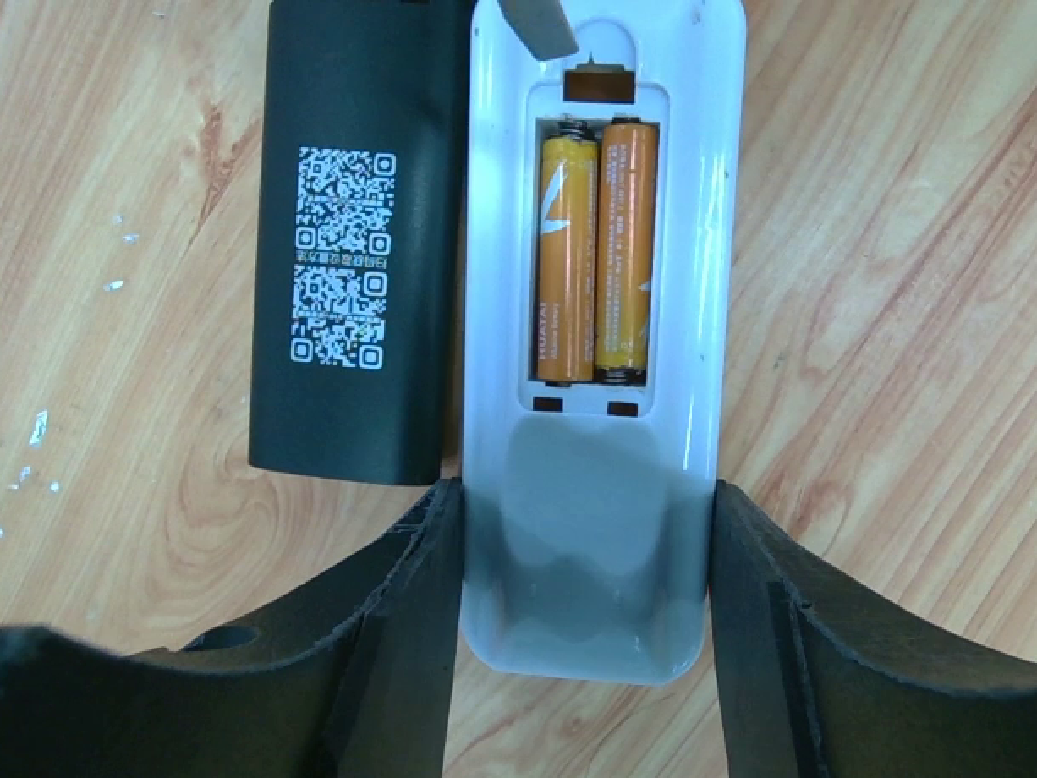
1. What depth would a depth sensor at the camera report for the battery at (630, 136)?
12.3 centimetres.
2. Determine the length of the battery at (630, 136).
4.5 centimetres.
